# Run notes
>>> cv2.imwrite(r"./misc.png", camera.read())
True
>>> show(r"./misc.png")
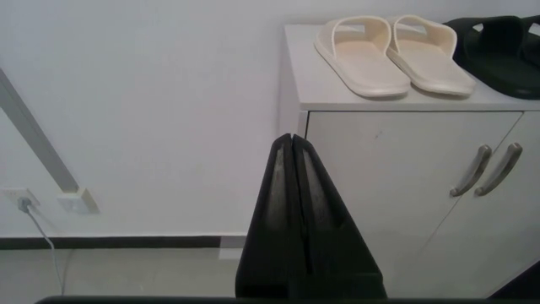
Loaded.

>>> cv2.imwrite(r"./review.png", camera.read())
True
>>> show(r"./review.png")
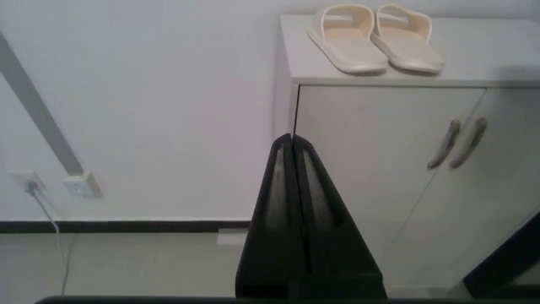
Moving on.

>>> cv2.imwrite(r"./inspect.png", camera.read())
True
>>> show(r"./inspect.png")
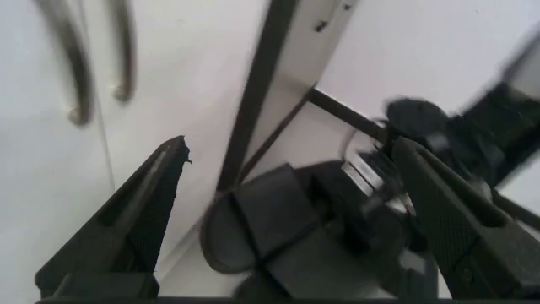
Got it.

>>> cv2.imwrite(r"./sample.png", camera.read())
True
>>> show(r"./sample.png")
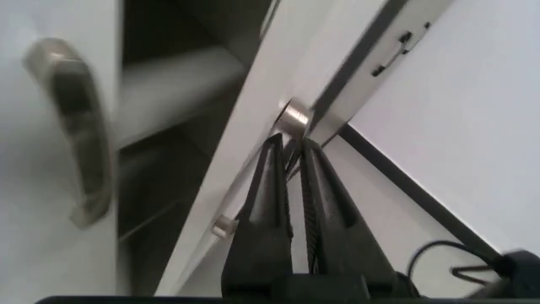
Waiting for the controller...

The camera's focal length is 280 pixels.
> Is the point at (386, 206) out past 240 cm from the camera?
Nope.
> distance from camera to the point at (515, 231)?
110 cm.
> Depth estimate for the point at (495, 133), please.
102 cm.
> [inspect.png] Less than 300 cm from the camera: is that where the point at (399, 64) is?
Yep.
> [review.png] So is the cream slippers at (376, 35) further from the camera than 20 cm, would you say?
Yep.
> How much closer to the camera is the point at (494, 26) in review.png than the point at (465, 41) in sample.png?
48 cm.
